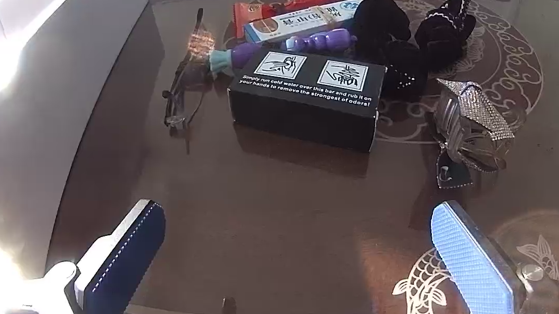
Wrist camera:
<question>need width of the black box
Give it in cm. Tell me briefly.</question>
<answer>6.2cm</answer>
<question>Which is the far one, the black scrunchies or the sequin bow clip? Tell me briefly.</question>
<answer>That's the black scrunchies.</answer>
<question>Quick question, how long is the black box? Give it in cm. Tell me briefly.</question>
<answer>It comes to about 10.0cm.</answer>
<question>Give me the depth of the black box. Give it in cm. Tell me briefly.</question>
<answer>Estimated at 20.3cm.</answer>
